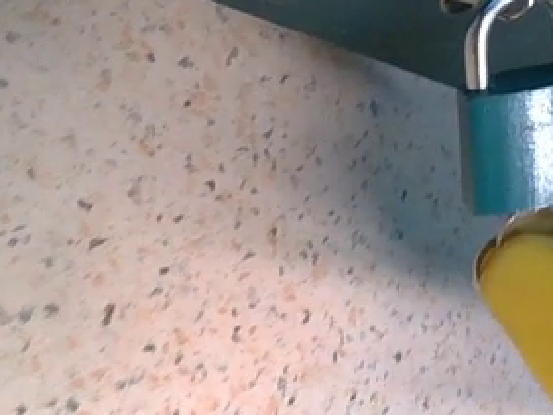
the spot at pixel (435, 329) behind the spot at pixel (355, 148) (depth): 36 millimetres
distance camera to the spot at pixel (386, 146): 218 millimetres
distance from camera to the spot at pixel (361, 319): 213 millimetres
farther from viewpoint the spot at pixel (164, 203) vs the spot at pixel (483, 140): the spot at pixel (164, 203)
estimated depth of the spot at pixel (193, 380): 169 millimetres
